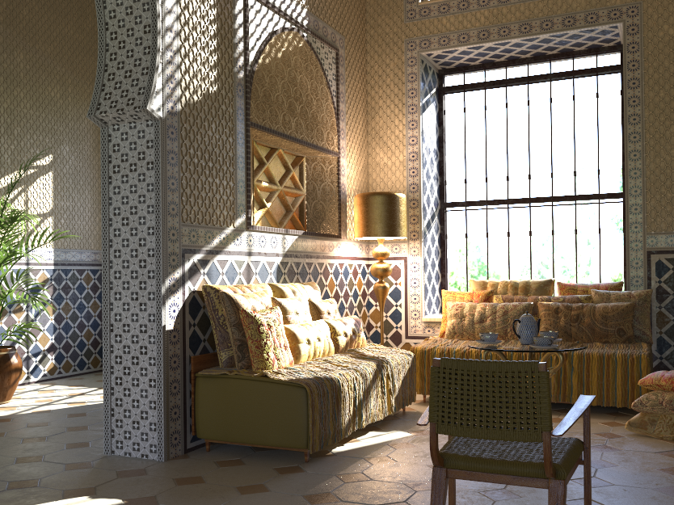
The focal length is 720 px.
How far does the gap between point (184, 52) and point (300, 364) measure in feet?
10.6

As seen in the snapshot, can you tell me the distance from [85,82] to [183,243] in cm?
720

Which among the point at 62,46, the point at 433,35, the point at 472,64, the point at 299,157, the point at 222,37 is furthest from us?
the point at 62,46

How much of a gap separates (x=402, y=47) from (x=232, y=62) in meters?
4.00

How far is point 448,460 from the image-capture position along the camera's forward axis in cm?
401

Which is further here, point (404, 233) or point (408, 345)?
point (408, 345)

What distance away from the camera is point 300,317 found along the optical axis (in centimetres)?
768

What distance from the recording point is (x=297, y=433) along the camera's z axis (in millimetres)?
6256

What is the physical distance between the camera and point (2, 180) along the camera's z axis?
11.0 metres

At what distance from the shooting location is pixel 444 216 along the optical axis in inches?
453

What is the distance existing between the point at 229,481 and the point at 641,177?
22.0 ft

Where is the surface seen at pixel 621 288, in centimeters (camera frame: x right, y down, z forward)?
(373, 47, 940)

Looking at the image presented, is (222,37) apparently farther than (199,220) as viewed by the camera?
Yes

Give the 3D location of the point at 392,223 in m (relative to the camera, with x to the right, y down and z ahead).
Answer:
(0.75, -0.39, 9.77)

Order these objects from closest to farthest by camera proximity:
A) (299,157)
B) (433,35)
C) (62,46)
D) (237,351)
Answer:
(237,351)
(299,157)
(433,35)
(62,46)

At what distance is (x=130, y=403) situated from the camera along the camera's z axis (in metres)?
6.57

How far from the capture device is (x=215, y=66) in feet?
24.2

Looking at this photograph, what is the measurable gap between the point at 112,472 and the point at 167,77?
11.7 feet

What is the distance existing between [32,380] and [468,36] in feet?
28.1

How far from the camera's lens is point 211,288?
22.8 ft

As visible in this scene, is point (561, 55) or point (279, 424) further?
point (561, 55)

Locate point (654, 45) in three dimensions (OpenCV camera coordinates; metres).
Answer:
(4.12, -2.69, 9.40)

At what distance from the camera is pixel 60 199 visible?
1204 centimetres
